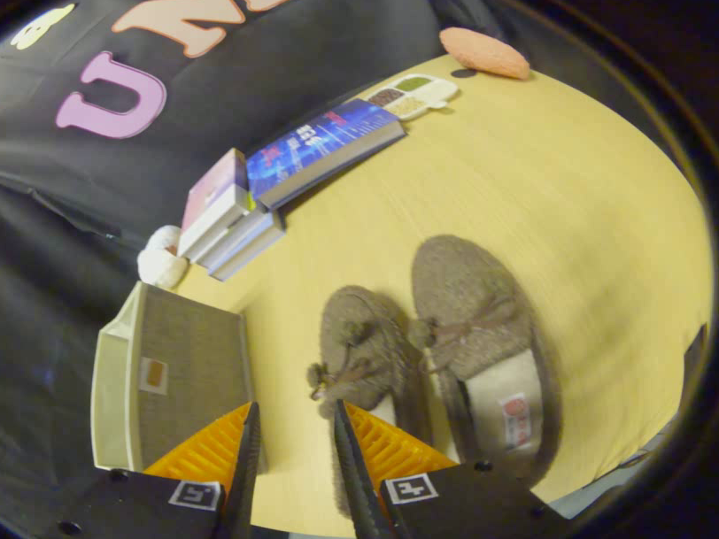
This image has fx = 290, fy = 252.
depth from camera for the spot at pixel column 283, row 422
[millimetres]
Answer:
Depth: 297 mm.
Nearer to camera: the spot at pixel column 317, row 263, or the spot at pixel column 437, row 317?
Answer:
The spot at pixel column 437, row 317 is closer.
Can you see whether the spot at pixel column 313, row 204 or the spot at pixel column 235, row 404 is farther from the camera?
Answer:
The spot at pixel column 313, row 204, by depth.
